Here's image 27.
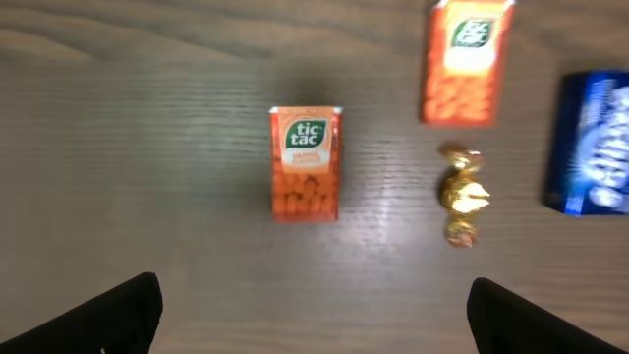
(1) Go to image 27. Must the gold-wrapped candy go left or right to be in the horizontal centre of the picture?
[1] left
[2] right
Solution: 1
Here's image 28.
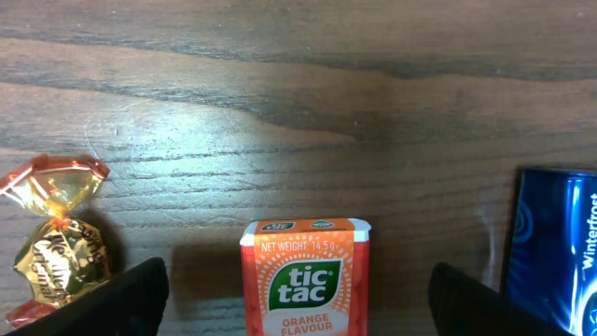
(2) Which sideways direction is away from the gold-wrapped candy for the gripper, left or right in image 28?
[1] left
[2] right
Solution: 2
